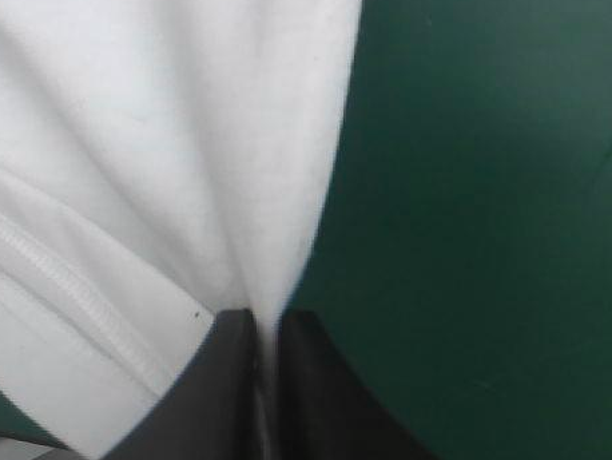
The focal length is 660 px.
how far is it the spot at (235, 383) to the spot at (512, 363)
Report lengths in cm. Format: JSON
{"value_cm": 12}
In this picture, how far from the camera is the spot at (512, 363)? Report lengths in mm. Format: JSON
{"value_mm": 194}
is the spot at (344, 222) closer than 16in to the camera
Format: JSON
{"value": true}
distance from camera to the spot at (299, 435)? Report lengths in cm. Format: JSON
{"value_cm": 9}
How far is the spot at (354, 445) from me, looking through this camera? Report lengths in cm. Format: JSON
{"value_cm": 8}
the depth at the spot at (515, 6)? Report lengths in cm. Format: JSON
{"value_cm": 16}
